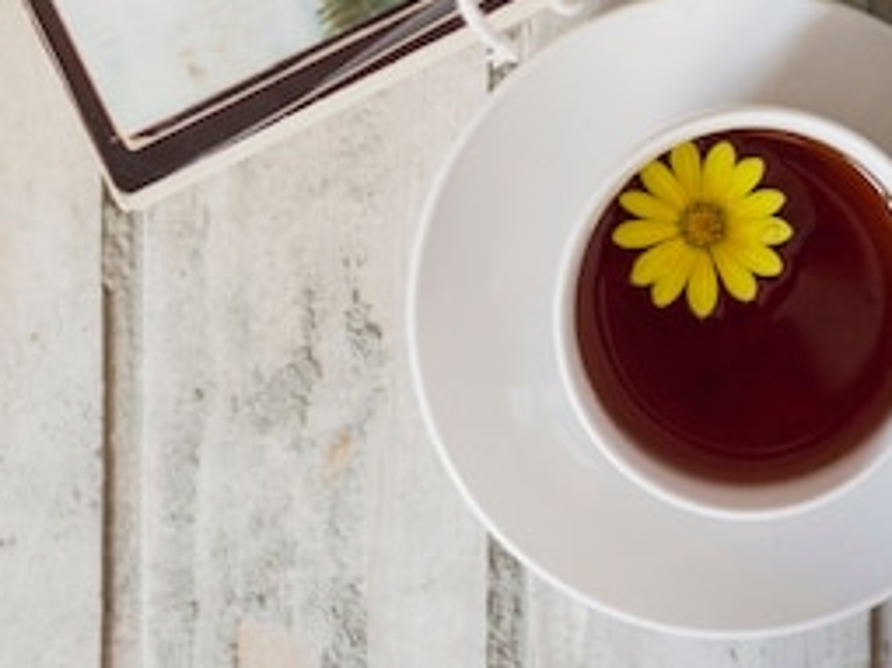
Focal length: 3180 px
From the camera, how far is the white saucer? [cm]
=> 67.2
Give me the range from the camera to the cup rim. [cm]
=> 65.7
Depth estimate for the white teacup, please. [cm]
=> 67.1
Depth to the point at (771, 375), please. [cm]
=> 67.1
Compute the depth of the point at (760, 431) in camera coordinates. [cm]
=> 66.9
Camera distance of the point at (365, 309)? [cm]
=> 70.8
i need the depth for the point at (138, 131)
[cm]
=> 64.5
